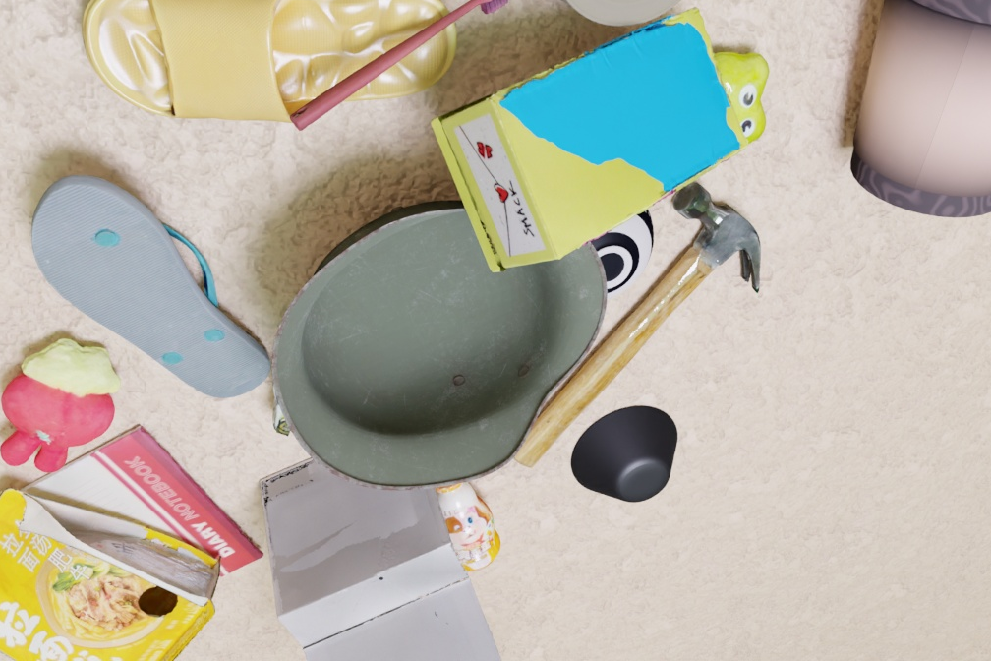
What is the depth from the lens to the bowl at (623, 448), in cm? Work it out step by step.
Opposite edges: (572, 452), (675, 452)
True size across the view ≈ 11.1 cm
Apparent size = 675 − 572 = 103 px
Focal length ≈ 900 px
Depth = focal length × true size / apparent size = 900 × 11.1 / 103 = 97.0 cm
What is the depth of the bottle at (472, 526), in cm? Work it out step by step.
Opposite edges: (454, 483), (483, 568)
True size across the view ≈ 9.4 cm
Apparent size = √((483 − 454)² + (568 − 483)²) = 90 px
Depth = focal length × true size / apparent size = 900 × 9.4 / 90 = 94.0 cm
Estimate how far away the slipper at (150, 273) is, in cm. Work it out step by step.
Opposite edges: (45, 192), (245, 394)
True size across the view ≈ 23.3 cm
Apparent size = √((245 − 45)² + (394 − 192)²) = 284 px
Depth = focal length × true size / apparent size = 900 × 23.3 / 284 = 73.8 cm
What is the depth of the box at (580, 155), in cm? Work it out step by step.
Opposite edges: (464, 203), (767, 67)
True size across the view ≈ 24.1 cm
Apparent size = √((767 − 464)² + (203 − 67)²) = 332 px
Depth = focal length × true size / apparent size = 900 × 24.1 / 332 = 65.3 cm
